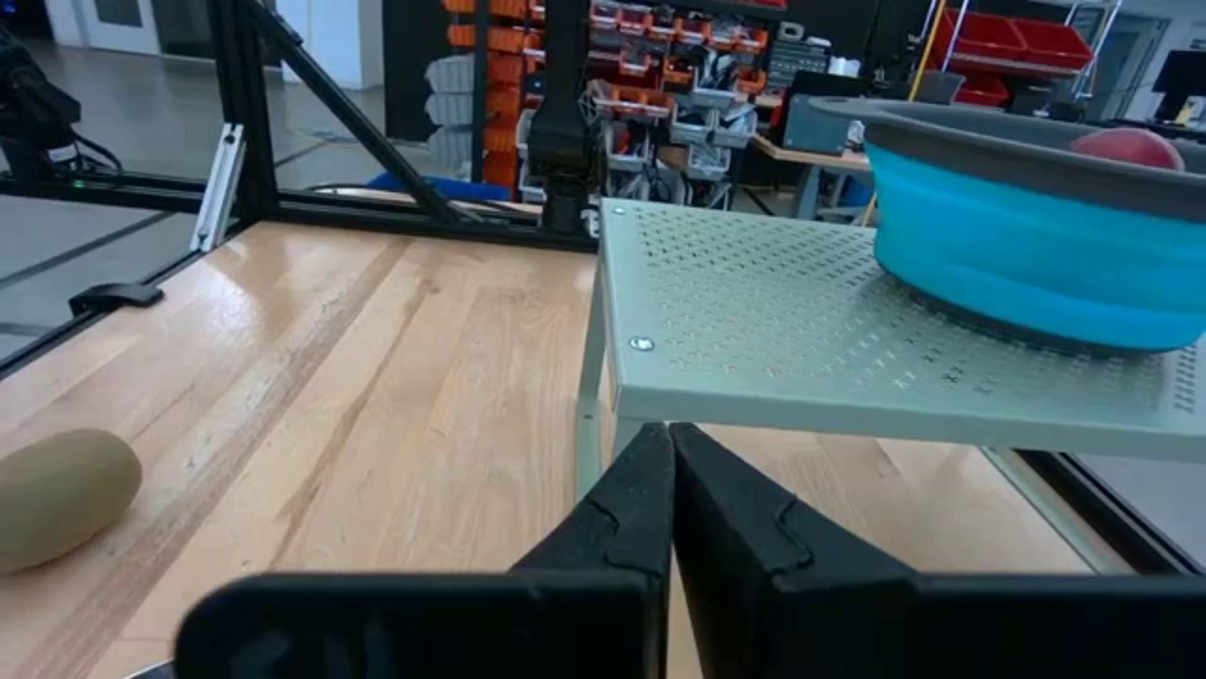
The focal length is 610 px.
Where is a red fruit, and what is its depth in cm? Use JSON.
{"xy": [1127, 144], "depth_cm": 22.4}
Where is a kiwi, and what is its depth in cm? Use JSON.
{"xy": [72, 474], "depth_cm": 28.1}
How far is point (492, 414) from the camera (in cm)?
43.3
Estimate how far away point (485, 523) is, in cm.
33.9
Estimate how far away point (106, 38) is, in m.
4.614
